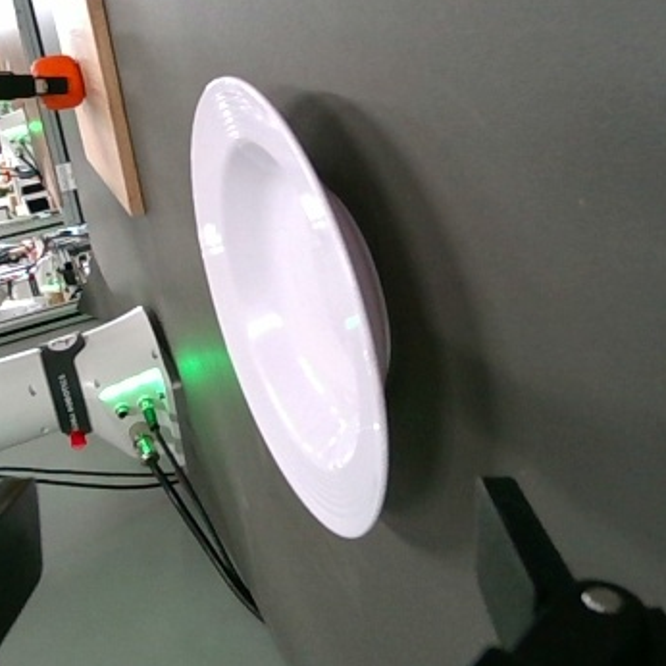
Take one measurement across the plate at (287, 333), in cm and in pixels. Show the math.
True span: about 19.2 cm
Edge pixels: (232, 77), (367, 529)
Span in pixels = sqrt((367 - 232)^2 + (529 - 77)^2) = 472 px
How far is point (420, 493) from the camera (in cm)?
32.4
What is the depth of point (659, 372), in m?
0.180
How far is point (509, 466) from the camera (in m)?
0.253
